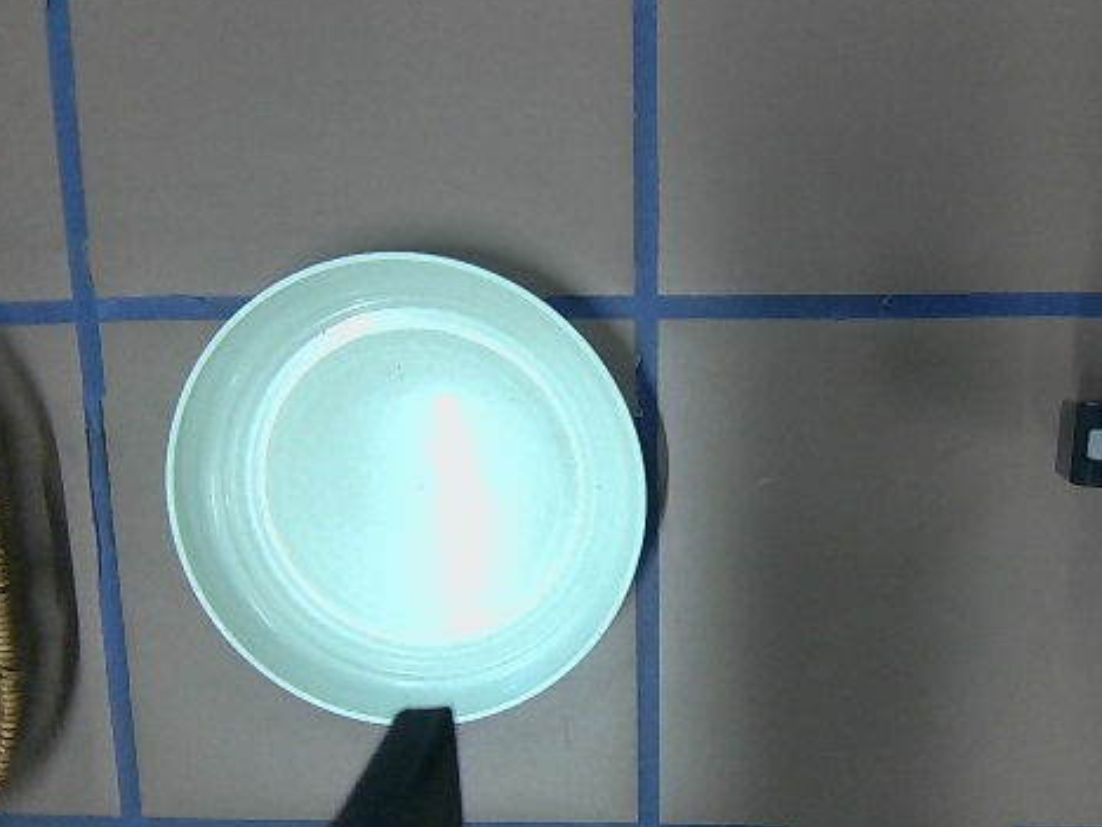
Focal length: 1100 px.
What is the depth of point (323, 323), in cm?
45.4
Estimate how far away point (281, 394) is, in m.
0.461
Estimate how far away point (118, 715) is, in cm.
49.8
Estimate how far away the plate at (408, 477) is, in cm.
45.5
